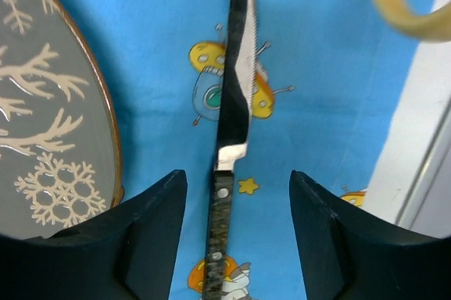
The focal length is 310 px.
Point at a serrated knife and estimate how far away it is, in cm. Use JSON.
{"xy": [228, 133], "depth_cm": 15.5}
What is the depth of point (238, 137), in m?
0.157
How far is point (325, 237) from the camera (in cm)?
8.5
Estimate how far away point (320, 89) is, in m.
0.167
